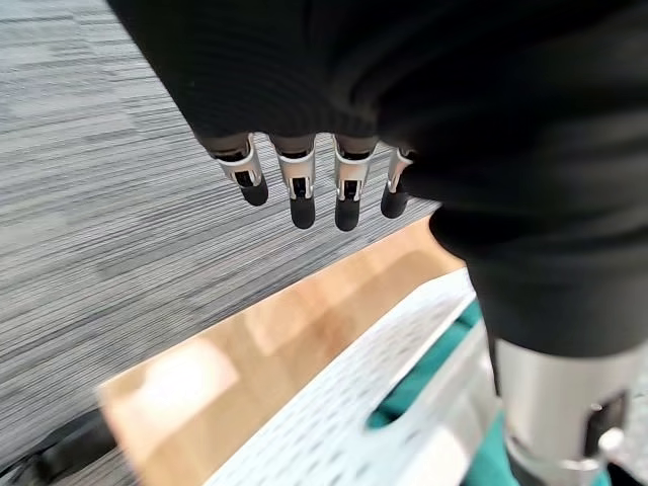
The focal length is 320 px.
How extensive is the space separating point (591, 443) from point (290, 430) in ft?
0.320

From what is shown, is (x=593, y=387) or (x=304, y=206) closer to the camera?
(x=593, y=387)

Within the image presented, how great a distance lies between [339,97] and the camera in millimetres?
60

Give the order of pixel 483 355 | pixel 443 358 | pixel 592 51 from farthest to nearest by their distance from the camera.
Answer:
pixel 443 358 > pixel 483 355 > pixel 592 51

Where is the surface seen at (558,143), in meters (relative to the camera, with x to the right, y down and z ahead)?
(0.029, -0.015, 0.040)

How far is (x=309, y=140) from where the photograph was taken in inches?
5.18

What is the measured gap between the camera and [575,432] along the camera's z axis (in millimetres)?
63

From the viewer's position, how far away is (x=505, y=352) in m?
0.064

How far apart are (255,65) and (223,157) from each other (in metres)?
0.064

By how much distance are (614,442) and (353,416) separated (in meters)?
0.068

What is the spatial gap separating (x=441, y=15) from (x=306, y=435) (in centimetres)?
12.2

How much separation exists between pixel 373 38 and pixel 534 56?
0.84 inches

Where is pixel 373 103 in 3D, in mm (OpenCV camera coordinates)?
(7, -28, 56)

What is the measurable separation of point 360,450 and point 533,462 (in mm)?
42

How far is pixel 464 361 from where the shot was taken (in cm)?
8.8

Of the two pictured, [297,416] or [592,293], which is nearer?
[592,293]

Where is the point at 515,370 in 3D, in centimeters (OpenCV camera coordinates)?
(3.7, 2.2, 6.4)

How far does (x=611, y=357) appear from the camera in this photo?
0.175 ft

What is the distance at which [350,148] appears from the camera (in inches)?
4.68

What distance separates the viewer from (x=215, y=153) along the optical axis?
0.347 ft

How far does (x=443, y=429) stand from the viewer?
7.3 centimetres

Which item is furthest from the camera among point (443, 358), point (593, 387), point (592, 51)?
point (443, 358)

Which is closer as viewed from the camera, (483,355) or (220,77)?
(220,77)
